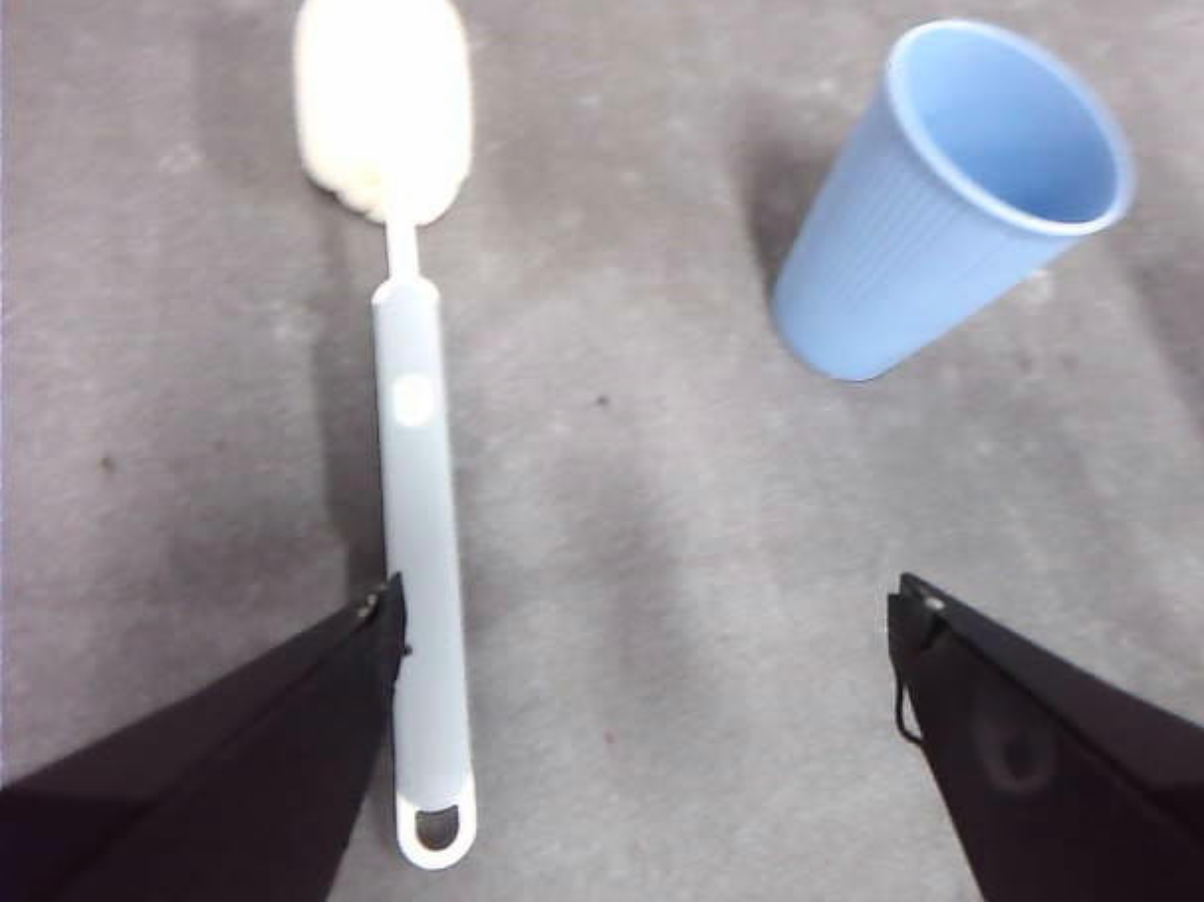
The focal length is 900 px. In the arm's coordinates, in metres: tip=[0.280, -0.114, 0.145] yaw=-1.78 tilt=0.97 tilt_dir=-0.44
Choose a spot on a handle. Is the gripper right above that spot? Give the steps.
Handle: at (429, 704)
Going straight down, the gripper lands at: (494, 790)
Gap right in the picture ≈ -0.021 m
Gap up in the picture ≈ 0.017 m
Picture right, in the arm's axes = (cos(yaw), sin(yaw)) = (cos(-1.78), sin(-1.78)) = (-0.208, -0.978)
Picture up, in the arm's axes = (-sin(yaw), cos(yaw)) = (0.978, -0.208)
Move = gap right * picture right + gap up * picture up = -0.021 * (-0.208, -0.978) + 0.017 * (0.978, -0.208) = (0.021, 0.017) m
New position = tip + move = (0.280, -0.114) + (0.021, 0.017) = (0.301, -0.097) m
Distance to move = sqrt(0.021^2 + 0.017^2) = 0.027 m
Lined up (within 0.02 m)? 0.027 >= 0.02, so no
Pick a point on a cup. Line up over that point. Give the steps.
Cup: at (984, 159)
Going straight down, the gripper lands at: (494, 790)
Gap right in the picture ≈ 0.138 m
Gap up in the picture ≈ 0.198 m
Picture right, in the arm's axes = (cos(yaw), sin(yaw)) = (cos(-1.78), sin(-1.78)) = (-0.208, -0.978)
Picture up, in the arm's axes = (-sin(yaw), cos(yaw)) = (0.978, -0.208)
Move = gap right * picture right + gap up * picture up = 0.138 * (-0.208, -0.978) + 0.198 * (0.978, -0.208) = (0.165, -0.176) m
New position = tip + move = (0.280, -0.114) + (0.165, -0.176) = (0.445, -0.290) m
Distance to move = sqrt(0.165^2 + (-0.176)^2) = 0.241 m
Already lined up (within 0.02 m)? 0.241 >= 0.02, so no
